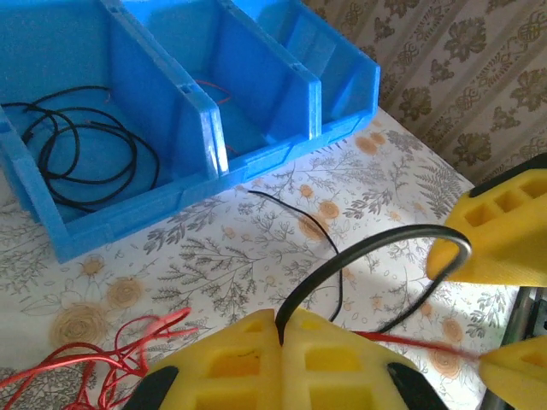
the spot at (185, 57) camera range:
0.479 meters
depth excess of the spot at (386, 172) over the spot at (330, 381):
0.470 meters
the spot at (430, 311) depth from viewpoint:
0.392 meters
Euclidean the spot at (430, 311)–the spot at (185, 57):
0.470 meters
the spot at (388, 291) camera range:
0.389 meters
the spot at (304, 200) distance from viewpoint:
0.432 meters
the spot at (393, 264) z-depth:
0.416 meters
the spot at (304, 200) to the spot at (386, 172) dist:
0.175 meters
